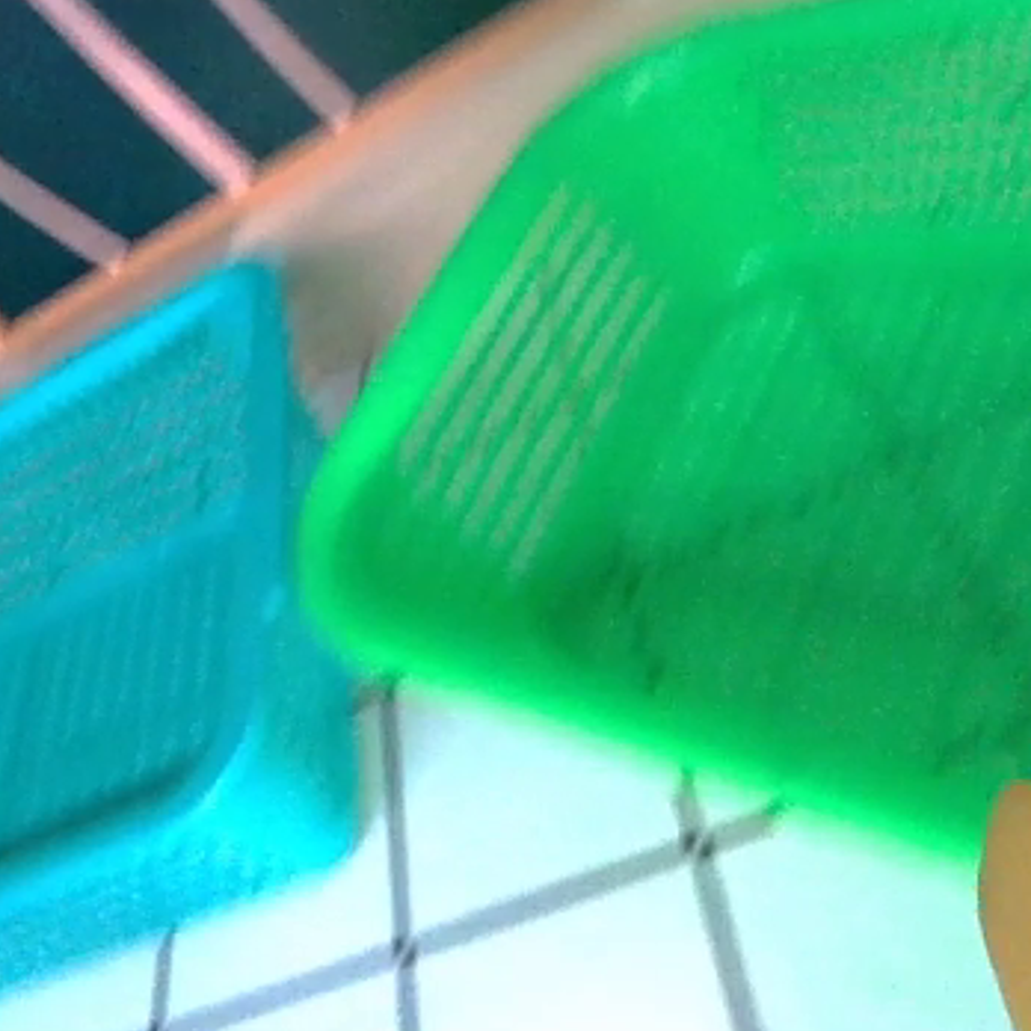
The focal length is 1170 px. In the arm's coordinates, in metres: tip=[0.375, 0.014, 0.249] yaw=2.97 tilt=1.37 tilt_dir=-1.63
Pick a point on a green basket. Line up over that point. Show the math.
Green basket: pixel (893, 502)
Where the gripper would land: below the picture
Error right in the picture ≈ 0.038 m
Error up in the picture ≈ 0.216 m
Picture right, in the arm's axes = (cos(yaw), sin(yaw)) = (cos(2.97), sin(2.97)) = (-0.985, 0.171)
Picture up, in the arm's axes = (-sin(yaw), cos(yaw)) = (-0.171, -0.985)
Move = error right × picture right + error up × picture up = 0.038 × (-0.985, 0.171) + 0.216 × (-0.171, -0.985) = (-0.074, -0.206) m
New position = tip + move = (0.375, 0.014) + (-0.074, -0.206) = (0.301, -0.192) m
Distance to move = √((-0.074)² + (-0.206)²) = 0.219 m
Lined up before the move (within 0.02 m)? 0.219 ≥ 0.02, so no
